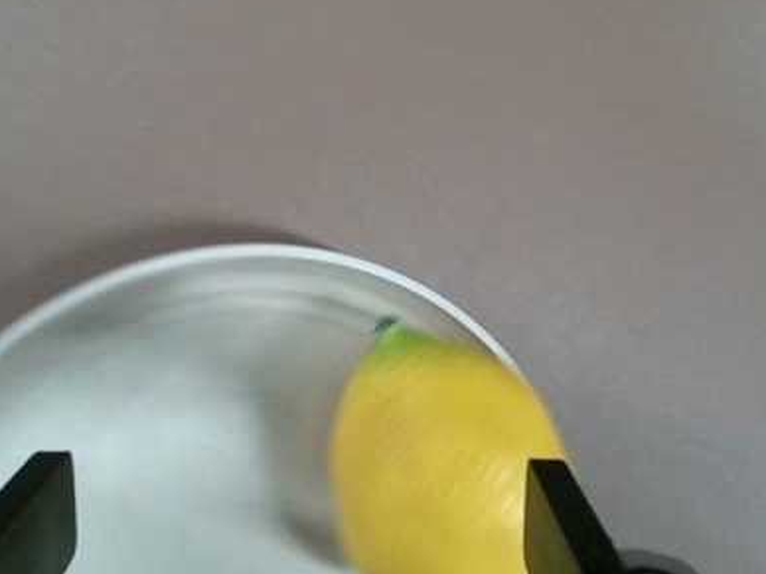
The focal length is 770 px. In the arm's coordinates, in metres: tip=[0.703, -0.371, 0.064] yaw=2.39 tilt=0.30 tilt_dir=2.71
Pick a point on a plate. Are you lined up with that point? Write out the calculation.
Plate: pixel (188, 373)
Going straight down, the gripper lands at: (256, 424)
Error right in the image: about -0.019 m
Error up in the image: about 0.016 m
Image right, in the arm's axes = (cos(yaw), sin(yaw)) = (cos(2.39), sin(2.39)) = (-0.731, 0.683)
Image up, in the arm's axes = (-sin(yaw), cos(yaw)) = (-0.683, -0.731)
Move = error right * image right + error up * image up = -0.019 * (-0.731, 0.683) + 0.016 * (-0.683, -0.731) = (0.003, -0.025) m
New position = tip + move = (0.703, -0.371) + (0.003, -0.025) = (0.706, -0.396) m
Length of the move = sqrt(0.003^2 + (-0.025)^2) = 0.025 m
Lined up (within 0.02 m)? 0.025 >= 0.02, so no
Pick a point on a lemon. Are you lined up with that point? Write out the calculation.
Lemon: pixel (437, 434)
Going straight down, the gripper lands at: (256, 424)
Error right in the image: about 0.041 m
Error up in the image: about 0.003 m
Image right, in the arm's axes = (cos(yaw), sin(yaw)) = (cos(2.39), sin(2.39)) = (-0.731, 0.683)
Image up, in the arm's axes = (-sin(yaw), cos(yaw)) = (-0.683, -0.731)
Move = error right * image right + error up * image up = 0.041 * (-0.731, 0.683) + 0.003 * (-0.683, -0.731) = (-0.032, 0.026) m
New position = tip + move = (0.703, -0.371) + (-0.032, 0.026) = (0.671, -0.345) m
Length of the move = sqrt((-0.032)^2 + 0.026^2) = 0.041 m
Lined up (within 0.02 m)? 0.041 >= 0.02, so no
